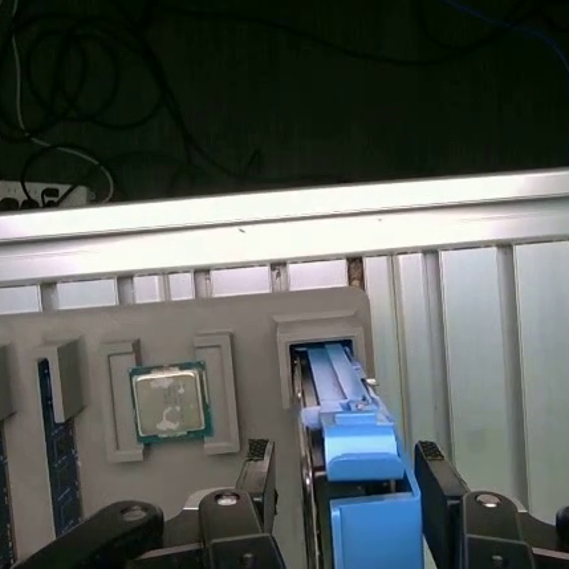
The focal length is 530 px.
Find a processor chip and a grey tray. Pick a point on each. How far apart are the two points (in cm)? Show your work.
Processor chip: pixel (169, 402), depth ≈ 25.1 cm
Grey tray: pixel (88, 332), depth ≈ 25.9 cm
Gap across the image ≈ 5.4 cm
Depth gap = 25.9 − 25.1 = 0.8 cm
Distance = √(gap across the image² + depth gap²) = √(5.4² + 0.8²) = 5.5 cm
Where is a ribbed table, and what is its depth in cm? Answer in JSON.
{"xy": [551, 332], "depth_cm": 27.9}
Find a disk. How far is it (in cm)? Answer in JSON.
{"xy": [368, 504], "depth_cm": 11.4}
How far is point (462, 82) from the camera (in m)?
1.115
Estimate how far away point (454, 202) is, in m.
0.274
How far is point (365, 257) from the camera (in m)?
0.274
